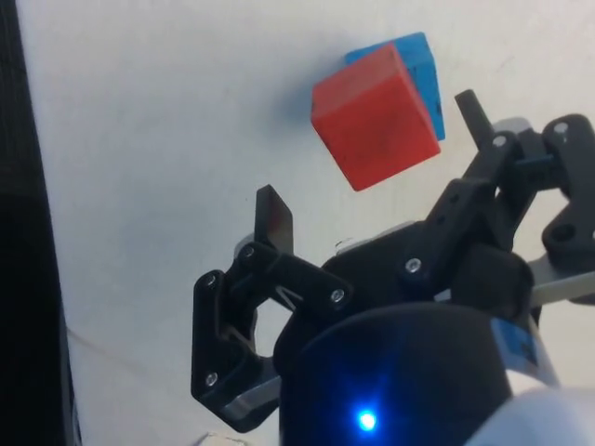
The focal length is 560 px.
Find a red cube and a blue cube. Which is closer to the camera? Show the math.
Red cube: pixel (370, 116), depth ~ 27.7 cm
Blue cube: pixel (412, 46), depth ~ 33.7 cm
Compare the depths: 27.7 < 33.7
Answer: red cube
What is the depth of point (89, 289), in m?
0.49
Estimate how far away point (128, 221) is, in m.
0.45
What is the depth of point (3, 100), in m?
1.10
